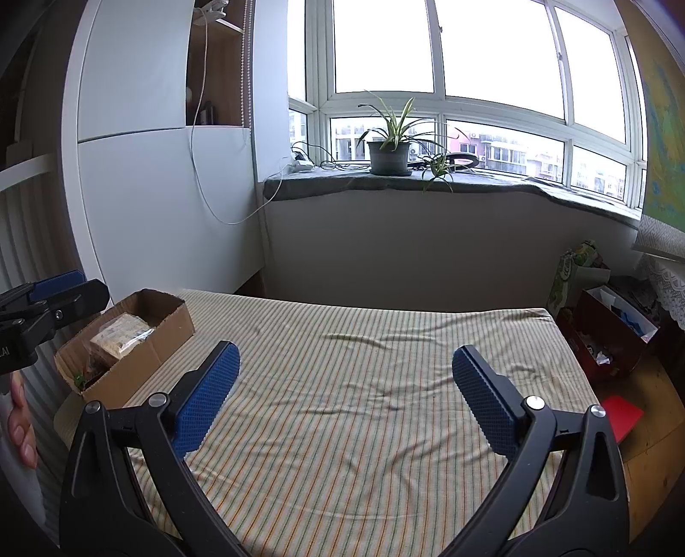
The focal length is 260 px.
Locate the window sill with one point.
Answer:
(471,182)

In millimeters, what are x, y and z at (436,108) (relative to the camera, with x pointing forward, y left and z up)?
(1231, -527, 923)

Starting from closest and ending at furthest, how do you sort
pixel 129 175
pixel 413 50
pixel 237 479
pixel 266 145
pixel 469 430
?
pixel 237 479 < pixel 469 430 < pixel 129 175 < pixel 266 145 < pixel 413 50

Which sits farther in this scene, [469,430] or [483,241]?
[483,241]

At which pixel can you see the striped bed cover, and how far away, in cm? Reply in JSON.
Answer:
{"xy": [364, 386], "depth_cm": 31.4}

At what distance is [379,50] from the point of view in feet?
3.778

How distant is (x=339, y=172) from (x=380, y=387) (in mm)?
748

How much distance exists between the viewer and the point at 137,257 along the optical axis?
17.02 inches

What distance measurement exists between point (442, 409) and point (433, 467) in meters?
0.079

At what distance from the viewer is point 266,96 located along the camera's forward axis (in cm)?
80.9

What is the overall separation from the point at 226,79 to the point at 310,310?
2.754 ft

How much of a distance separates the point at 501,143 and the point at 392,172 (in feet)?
3.231

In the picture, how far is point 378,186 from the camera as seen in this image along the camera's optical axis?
2.524 feet

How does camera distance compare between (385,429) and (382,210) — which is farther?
(382,210)

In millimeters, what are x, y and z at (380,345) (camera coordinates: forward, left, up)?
(381, -55, -112)

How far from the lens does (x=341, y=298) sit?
3.130 feet

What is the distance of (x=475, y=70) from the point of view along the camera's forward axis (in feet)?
3.529

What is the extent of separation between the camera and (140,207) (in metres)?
0.424

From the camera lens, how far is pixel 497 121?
1.162 metres
